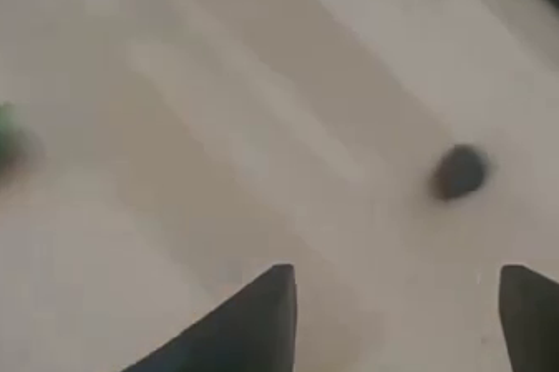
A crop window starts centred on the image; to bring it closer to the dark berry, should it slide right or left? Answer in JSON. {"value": "right"}
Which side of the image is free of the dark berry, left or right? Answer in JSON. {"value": "left"}
